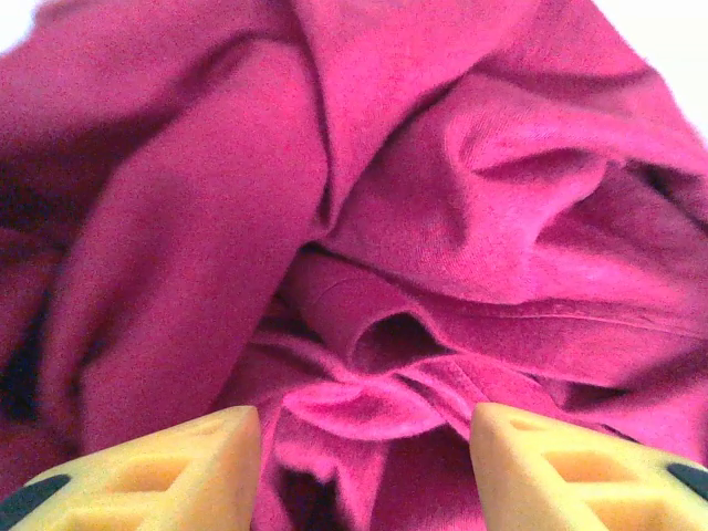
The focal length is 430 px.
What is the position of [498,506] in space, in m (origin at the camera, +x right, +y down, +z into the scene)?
(0.026, 0.044, 0.078)

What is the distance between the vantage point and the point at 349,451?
0.150 m

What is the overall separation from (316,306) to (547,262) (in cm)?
7.2

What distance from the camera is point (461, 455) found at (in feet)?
0.514

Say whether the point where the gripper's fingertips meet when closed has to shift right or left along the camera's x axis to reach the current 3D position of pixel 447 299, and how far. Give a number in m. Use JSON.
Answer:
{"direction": "right", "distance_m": 0.027}

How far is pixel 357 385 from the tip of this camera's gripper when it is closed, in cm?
4.6

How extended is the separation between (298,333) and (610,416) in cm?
10.2

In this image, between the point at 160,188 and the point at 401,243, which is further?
the point at 401,243

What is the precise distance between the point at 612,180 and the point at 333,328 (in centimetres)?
11.0

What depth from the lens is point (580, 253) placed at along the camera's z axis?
5.18 inches

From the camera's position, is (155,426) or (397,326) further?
(397,326)

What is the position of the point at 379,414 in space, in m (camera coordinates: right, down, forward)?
(0.008, 0.051, 0.147)

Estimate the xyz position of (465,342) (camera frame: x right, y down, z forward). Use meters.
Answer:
(0.033, 0.023, 0.131)

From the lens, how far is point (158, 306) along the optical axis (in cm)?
10.9

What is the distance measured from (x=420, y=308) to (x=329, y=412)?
5.2 centimetres

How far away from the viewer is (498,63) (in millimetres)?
146

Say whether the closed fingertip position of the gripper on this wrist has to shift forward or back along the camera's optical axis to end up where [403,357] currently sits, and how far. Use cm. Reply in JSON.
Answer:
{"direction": "forward", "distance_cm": 3.6}

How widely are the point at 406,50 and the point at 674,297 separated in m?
0.112

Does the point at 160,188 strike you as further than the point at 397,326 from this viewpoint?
No

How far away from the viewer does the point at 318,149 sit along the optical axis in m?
0.127

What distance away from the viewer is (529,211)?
124 mm

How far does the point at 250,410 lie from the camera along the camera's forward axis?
0.087 meters

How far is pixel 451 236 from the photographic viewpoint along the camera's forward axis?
0.125m

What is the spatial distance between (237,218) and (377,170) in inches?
1.92

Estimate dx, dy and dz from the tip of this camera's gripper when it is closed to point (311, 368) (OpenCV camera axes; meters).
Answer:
(-0.016, -0.003, 0.040)
